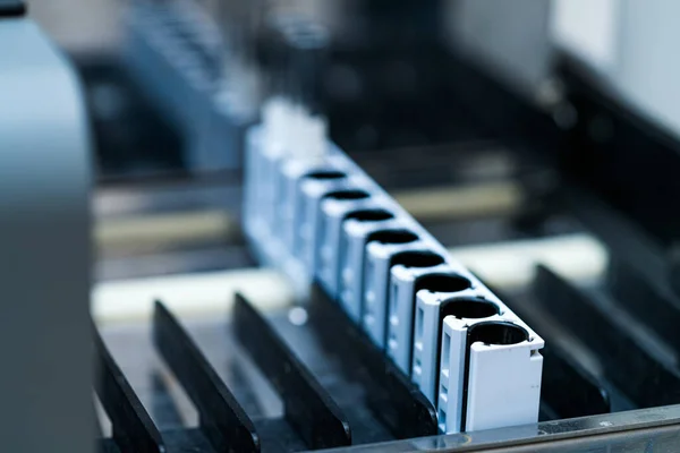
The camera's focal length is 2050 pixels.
Query: At what distance from the camera does the stacked plastic holder at (389, 280) appear?
Result: 0.683 m
